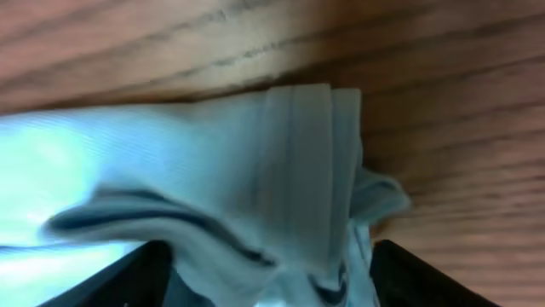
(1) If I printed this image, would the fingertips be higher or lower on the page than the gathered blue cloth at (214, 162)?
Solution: Lower.
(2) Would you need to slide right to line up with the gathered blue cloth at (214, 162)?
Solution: No.
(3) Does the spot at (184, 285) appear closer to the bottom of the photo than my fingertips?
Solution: Yes.
